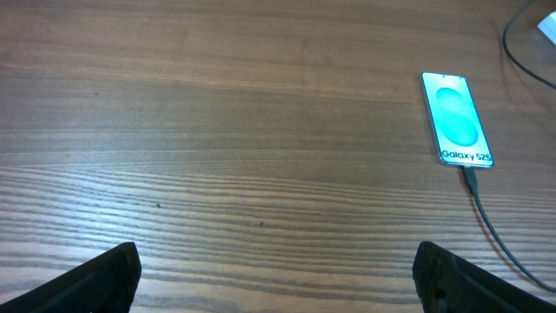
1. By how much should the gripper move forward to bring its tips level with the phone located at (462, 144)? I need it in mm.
Close to 257 millimetres.
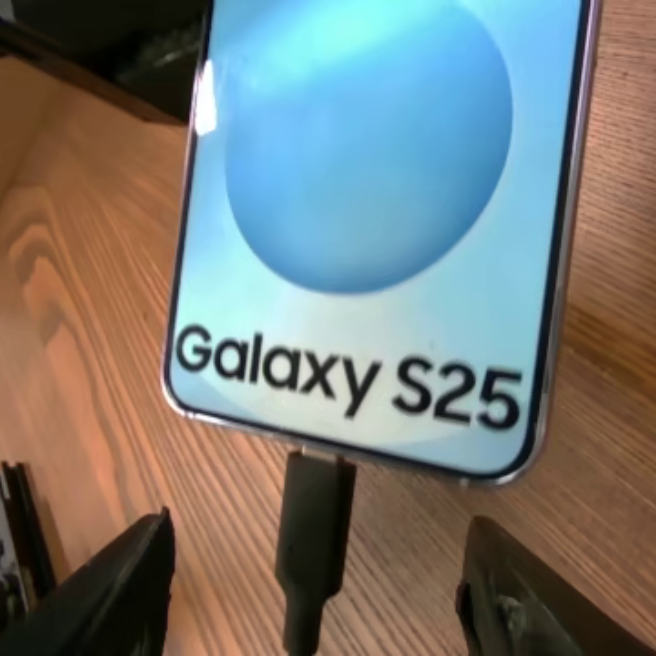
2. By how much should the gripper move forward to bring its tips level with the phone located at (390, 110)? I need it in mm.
Close to 22 millimetres.
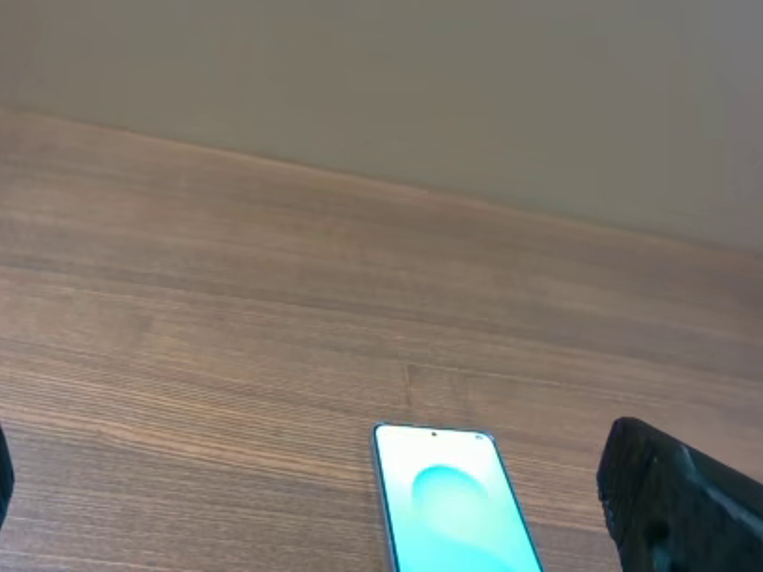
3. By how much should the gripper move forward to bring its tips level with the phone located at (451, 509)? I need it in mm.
Close to 135 millimetres.
